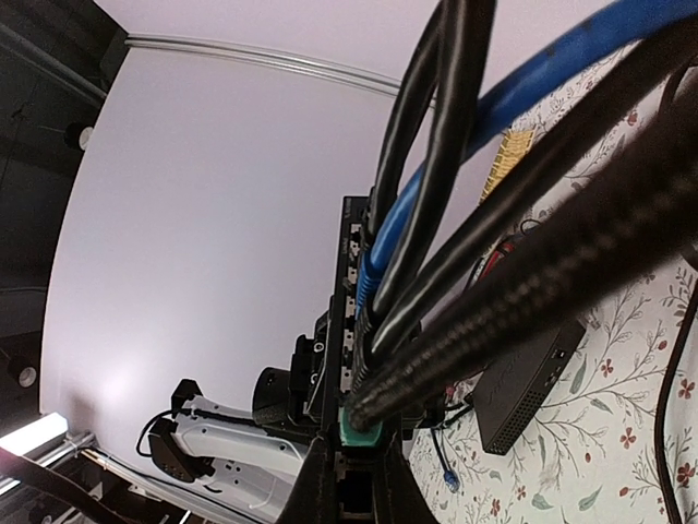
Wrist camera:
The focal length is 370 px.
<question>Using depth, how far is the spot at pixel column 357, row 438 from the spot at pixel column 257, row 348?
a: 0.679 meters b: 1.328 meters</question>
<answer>a</answer>
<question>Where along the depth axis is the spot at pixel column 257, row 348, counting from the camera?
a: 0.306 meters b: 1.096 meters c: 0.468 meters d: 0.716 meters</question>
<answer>d</answer>
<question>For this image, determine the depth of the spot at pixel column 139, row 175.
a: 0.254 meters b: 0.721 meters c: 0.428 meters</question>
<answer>b</answer>
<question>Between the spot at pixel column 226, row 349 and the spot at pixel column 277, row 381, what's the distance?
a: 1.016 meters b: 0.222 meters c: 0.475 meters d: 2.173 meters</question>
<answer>c</answer>
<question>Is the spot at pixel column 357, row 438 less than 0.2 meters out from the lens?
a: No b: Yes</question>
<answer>b</answer>
